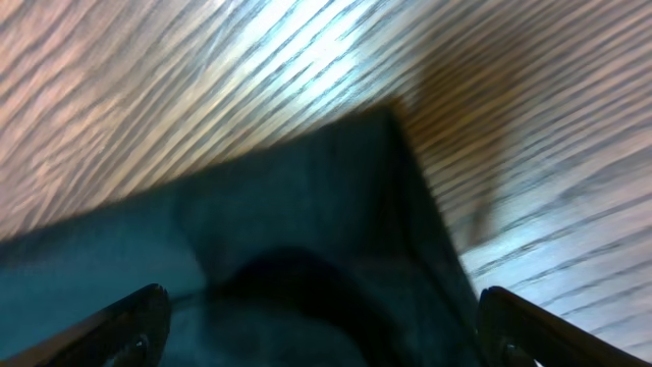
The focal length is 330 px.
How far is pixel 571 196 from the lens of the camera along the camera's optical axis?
9.7 cm

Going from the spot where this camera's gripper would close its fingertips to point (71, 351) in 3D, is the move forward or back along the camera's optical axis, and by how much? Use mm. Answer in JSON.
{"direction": "back", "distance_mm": 35}

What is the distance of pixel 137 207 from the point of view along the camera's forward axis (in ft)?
0.42

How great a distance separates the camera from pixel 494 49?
86 millimetres

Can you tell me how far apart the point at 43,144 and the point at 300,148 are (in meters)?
0.10

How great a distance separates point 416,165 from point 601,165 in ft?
0.17

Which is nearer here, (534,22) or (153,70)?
(534,22)

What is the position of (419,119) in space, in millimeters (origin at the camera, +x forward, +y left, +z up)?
(97, -28, 18)

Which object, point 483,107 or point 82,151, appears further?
point 82,151

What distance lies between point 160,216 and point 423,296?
10.4 cm

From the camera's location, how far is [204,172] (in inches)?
4.60

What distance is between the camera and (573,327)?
0.07m

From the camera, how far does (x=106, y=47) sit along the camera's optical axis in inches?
4.13

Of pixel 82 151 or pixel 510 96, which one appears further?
pixel 82 151

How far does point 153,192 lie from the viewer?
12.4 cm

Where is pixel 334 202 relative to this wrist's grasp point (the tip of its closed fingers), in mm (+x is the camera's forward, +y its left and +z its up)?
(17, -4, 28)

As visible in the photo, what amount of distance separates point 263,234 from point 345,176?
39 millimetres

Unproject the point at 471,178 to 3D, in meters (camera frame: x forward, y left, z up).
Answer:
(0.101, -0.045, 0.001)

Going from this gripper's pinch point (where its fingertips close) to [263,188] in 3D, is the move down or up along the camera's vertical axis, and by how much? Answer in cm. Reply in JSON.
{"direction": "up", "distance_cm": 3.3}

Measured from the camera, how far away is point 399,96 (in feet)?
0.31

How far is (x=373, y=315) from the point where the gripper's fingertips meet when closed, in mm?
41

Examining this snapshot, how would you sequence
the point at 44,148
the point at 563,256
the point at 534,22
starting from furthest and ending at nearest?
the point at 44,148, the point at 563,256, the point at 534,22

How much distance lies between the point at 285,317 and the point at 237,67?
0.321ft

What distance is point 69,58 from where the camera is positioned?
0.357 feet

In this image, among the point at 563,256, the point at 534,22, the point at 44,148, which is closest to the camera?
the point at 534,22

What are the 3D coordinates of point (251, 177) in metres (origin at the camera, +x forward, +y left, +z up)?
(0.114, 0.025, 0.001)

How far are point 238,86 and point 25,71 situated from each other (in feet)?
0.26
